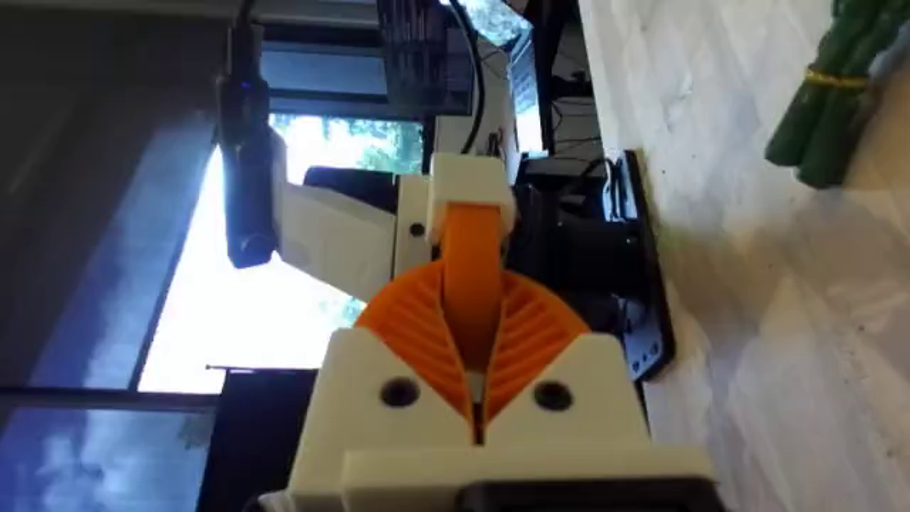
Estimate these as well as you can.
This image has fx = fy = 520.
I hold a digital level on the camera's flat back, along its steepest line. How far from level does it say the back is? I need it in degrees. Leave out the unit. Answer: 88
